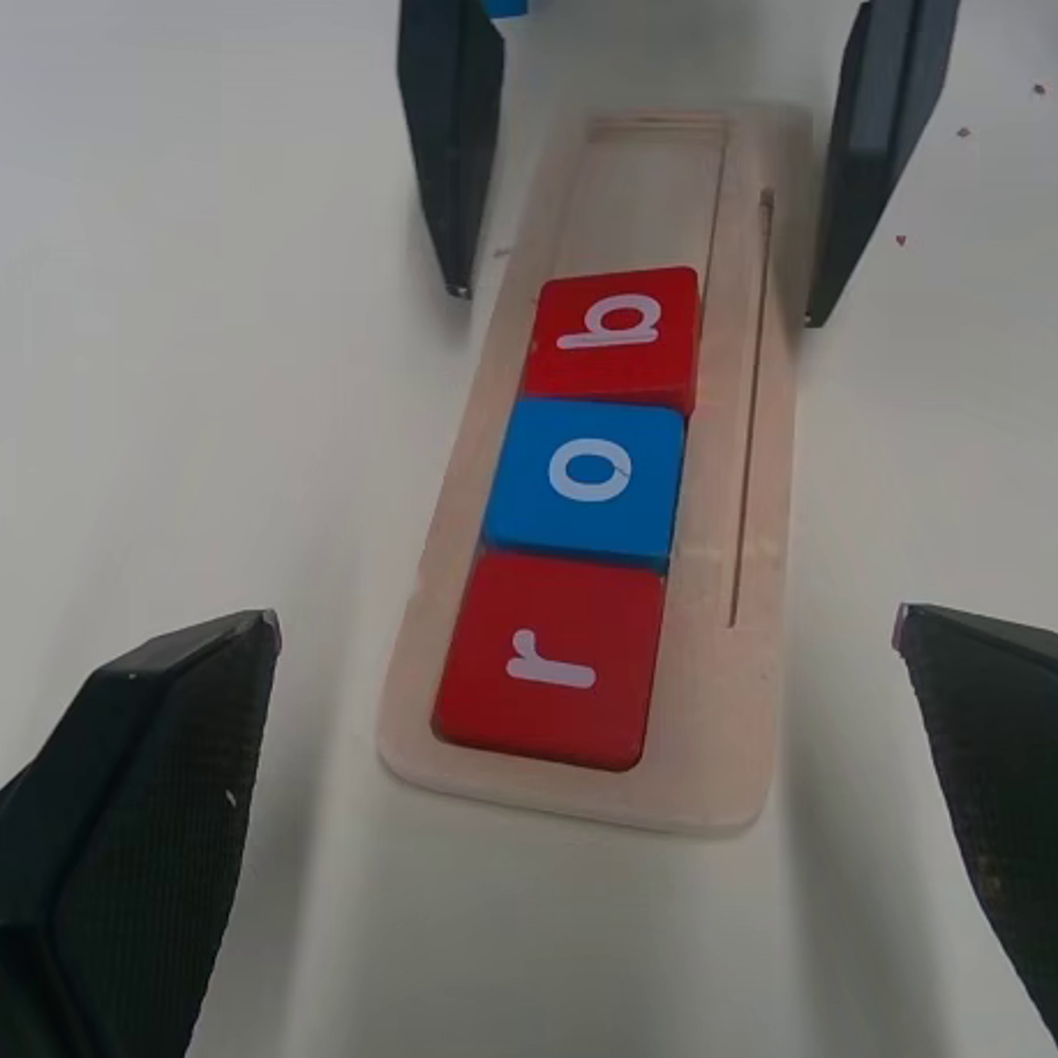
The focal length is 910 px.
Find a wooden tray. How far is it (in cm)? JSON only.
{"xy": [643, 190], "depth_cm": 18.1}
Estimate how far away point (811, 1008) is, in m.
0.11
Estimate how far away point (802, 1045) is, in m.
0.10
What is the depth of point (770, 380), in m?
0.15
